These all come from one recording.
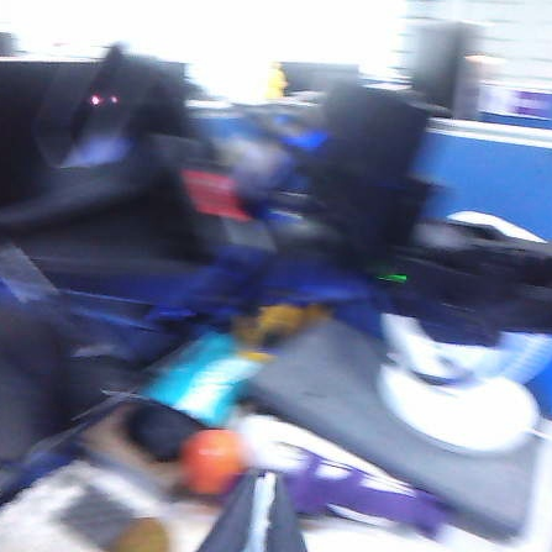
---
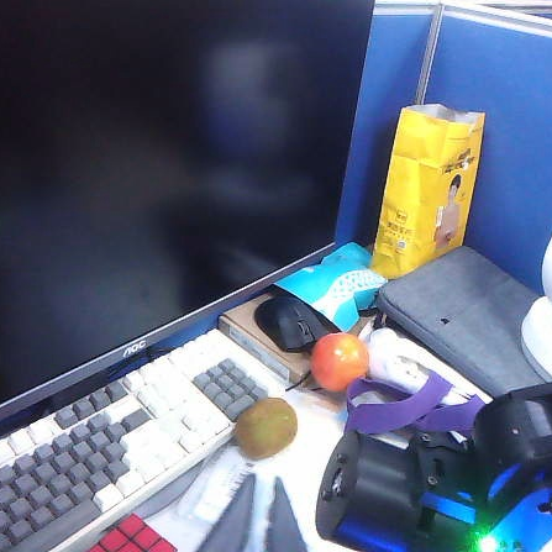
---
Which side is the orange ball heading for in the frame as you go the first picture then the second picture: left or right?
Right
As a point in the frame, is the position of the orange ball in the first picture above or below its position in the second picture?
Below
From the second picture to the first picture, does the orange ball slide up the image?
No
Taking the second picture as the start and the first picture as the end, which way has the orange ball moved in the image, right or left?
Left
